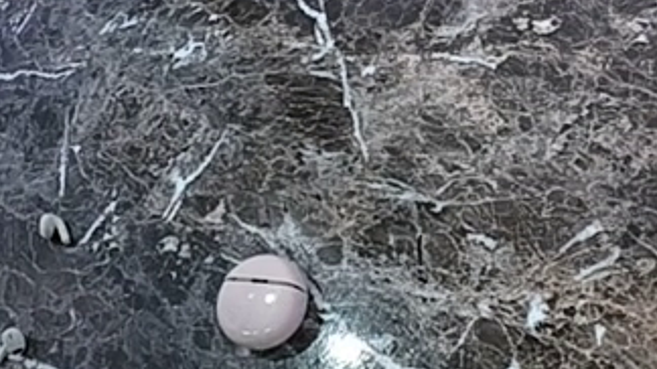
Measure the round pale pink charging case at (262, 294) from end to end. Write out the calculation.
Real size: about 4.8 cm
Endpoints: (262, 256), (262, 349)
Size in the image = 349 - 256 = 93 px
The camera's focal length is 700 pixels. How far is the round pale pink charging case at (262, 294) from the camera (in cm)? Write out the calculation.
Depth = focal length * real size / size in the image = 700 * 4.8 / 93 = 36.1 cm
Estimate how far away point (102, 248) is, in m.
0.446
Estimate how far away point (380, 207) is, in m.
0.359
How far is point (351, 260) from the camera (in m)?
0.350
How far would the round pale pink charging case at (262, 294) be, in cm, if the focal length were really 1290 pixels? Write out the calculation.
Depth = focal length * real size / size in the image = 1290 * 4.8 / 93 = 66.6 cm
